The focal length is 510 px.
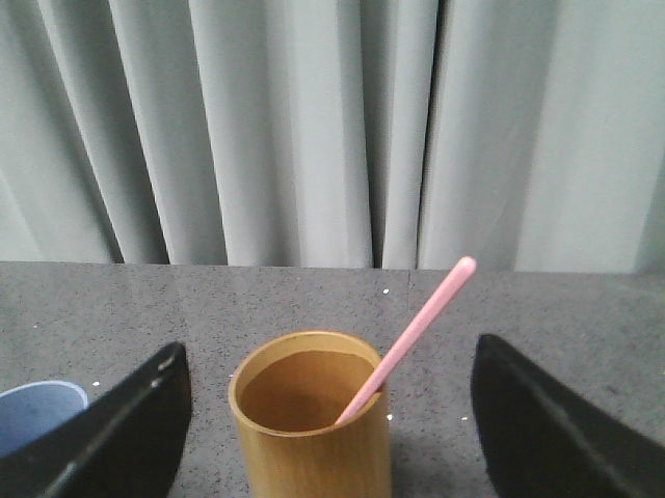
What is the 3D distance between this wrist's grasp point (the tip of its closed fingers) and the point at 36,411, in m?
0.29

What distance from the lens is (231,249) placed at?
2.154 feet

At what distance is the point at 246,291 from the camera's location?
602 millimetres

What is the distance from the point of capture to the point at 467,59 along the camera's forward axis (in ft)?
1.65

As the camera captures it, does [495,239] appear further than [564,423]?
Yes

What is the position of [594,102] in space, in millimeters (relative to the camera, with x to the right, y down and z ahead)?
(267, -136, 519)

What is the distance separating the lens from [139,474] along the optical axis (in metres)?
0.09

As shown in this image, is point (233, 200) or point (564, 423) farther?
point (233, 200)

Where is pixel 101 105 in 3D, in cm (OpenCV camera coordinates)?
(-26.7, -15.5, 60.6)

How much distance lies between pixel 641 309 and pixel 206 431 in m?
0.43

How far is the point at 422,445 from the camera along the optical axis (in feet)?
1.26

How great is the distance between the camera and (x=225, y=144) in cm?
58.5

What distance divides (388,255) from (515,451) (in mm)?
534

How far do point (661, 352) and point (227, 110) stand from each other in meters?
0.49

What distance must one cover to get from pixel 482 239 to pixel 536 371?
0.54 metres

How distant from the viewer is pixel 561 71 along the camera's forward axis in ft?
1.71

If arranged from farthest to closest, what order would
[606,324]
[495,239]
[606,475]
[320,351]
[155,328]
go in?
1. [495,239]
2. [155,328]
3. [606,324]
4. [320,351]
5. [606,475]

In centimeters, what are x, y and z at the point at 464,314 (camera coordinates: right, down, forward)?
(14.0, 8.0, 52.8)

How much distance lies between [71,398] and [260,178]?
358 millimetres

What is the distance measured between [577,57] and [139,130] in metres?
0.48

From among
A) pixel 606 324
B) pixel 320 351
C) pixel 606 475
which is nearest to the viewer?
pixel 606 475

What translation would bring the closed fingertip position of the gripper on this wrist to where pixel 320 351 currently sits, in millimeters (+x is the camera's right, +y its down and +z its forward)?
(-8, 36, 187)

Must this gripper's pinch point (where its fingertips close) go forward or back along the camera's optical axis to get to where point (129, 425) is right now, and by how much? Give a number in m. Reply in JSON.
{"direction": "back", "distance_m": 0.035}

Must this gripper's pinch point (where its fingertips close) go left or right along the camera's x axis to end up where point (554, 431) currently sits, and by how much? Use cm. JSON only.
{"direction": "right", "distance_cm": 3.1}

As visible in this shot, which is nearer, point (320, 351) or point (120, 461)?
point (120, 461)

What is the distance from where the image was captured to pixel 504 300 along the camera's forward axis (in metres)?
0.54

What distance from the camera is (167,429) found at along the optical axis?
0.10 metres
